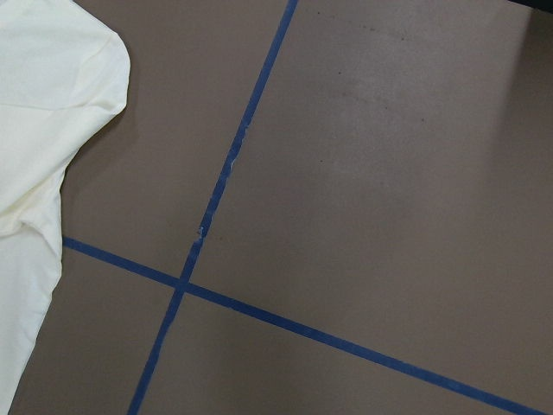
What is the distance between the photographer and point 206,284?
1.308 feet

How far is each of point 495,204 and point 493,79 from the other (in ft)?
0.431

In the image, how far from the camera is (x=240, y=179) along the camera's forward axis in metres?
0.412

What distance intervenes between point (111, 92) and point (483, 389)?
0.473m

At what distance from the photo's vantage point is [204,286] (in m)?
0.398

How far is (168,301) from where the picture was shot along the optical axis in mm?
398

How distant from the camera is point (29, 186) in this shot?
403mm

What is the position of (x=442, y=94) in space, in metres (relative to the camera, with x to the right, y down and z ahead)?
(0.172, -0.116, 0.415)

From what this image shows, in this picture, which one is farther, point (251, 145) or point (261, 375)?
point (251, 145)

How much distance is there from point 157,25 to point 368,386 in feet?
1.424

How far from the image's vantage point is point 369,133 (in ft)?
1.355

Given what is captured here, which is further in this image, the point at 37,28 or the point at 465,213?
the point at 37,28

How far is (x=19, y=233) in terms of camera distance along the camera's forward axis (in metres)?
0.409

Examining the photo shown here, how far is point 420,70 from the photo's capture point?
0.420 metres

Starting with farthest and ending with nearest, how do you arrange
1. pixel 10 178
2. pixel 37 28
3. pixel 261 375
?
pixel 37 28
pixel 10 178
pixel 261 375

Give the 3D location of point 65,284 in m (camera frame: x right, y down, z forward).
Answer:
(-0.215, 0.079, 0.404)

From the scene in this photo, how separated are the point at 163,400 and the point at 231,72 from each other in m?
0.340

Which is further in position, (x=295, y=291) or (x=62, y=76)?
(x=62, y=76)

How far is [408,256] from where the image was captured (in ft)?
1.294

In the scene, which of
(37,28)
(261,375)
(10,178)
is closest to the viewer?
(261,375)

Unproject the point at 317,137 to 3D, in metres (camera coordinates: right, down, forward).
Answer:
(0.041, -0.072, 0.415)

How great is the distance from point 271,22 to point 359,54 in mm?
102

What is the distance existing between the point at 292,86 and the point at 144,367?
0.321m
